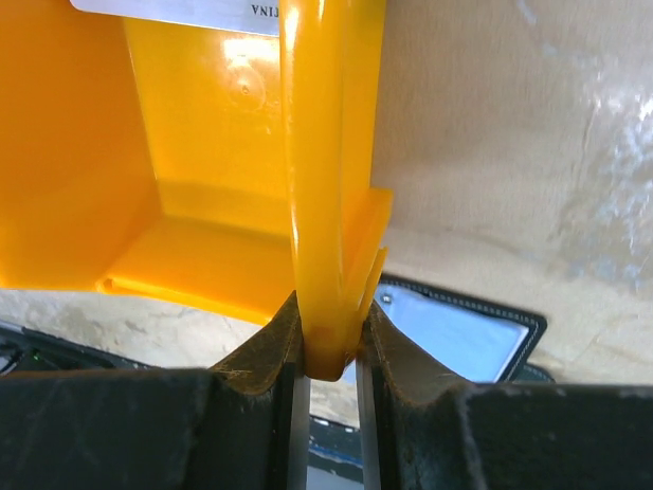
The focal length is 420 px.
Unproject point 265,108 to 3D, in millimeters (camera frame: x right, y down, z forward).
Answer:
(-23, -51, 157)

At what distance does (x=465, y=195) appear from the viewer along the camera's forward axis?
0.168 m

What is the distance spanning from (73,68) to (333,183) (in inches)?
4.76

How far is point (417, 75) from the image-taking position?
14.4cm

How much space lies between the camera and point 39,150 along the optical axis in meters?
0.142

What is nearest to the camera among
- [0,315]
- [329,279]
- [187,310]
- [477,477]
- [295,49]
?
[477,477]

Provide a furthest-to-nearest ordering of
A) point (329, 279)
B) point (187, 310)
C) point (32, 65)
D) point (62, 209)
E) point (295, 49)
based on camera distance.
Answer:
point (187, 310)
point (62, 209)
point (32, 65)
point (329, 279)
point (295, 49)

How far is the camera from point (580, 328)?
19.4cm

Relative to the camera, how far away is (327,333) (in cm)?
10.0

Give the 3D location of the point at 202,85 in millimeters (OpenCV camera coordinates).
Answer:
(-47, -61, 160)

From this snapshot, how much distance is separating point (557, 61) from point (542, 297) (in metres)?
0.107

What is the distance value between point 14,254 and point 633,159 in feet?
0.684

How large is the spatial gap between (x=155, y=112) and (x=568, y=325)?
210 mm

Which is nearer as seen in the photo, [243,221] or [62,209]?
[62,209]

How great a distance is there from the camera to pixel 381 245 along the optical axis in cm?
20.3

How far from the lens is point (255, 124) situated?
162mm

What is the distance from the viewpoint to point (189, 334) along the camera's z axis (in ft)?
1.140

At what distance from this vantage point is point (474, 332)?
0.696 ft

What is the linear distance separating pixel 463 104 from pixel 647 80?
5.3 cm

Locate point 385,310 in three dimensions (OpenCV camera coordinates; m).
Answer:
(0.032, 0.036, 0.225)

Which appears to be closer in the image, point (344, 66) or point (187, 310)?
point (344, 66)

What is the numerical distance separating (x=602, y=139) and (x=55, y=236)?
194mm

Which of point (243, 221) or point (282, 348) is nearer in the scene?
point (282, 348)
